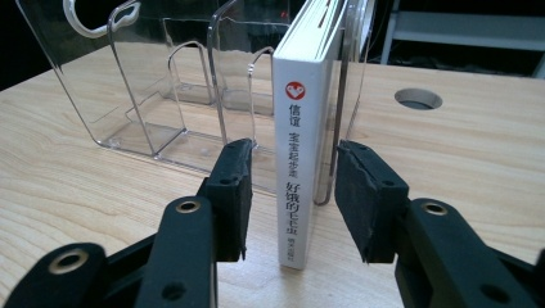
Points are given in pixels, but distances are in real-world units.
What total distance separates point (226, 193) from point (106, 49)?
0.268 m

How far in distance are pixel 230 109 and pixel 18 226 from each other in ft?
0.608

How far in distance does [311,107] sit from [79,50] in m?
0.249

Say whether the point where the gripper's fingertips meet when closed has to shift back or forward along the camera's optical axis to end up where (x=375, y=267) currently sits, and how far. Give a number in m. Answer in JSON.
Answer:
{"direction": "forward", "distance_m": 0.057}

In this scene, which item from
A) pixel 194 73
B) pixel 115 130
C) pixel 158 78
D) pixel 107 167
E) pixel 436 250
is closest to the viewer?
pixel 436 250

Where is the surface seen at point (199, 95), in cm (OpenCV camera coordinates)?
(-8.9, -7.2, 34.6)

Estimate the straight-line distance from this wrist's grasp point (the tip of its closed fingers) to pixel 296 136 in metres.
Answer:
0.021

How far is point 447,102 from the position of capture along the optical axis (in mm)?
306

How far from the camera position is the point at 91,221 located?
0.211 meters

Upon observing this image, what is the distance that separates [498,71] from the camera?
170.5 cm

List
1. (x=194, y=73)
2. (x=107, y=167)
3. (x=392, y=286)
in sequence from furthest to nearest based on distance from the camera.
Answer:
(x=194, y=73)
(x=107, y=167)
(x=392, y=286)

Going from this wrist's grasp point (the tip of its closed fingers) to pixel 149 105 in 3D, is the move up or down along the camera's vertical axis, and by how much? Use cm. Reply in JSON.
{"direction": "up", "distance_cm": 4.7}

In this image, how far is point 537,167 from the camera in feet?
0.732

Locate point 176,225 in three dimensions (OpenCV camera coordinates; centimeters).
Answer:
(-2.1, 1.6, 6.2)

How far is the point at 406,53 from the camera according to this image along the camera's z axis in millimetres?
1853

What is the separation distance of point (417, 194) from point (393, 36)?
159.2 centimetres

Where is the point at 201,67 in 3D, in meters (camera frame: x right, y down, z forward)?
(-0.106, -0.130, 0.419)

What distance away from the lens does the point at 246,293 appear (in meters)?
0.163

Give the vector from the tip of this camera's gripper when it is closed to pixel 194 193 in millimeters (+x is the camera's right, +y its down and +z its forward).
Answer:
(-71, 25, 113)

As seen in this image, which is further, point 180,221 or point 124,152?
point 124,152

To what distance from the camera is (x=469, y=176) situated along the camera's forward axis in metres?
0.221

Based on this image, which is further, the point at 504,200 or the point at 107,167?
the point at 107,167

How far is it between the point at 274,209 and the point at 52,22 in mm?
228

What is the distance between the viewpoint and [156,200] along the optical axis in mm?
222

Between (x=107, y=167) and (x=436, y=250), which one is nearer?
(x=436, y=250)

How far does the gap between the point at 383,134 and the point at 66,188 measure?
0.956 feet

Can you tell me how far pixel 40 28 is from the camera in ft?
0.696
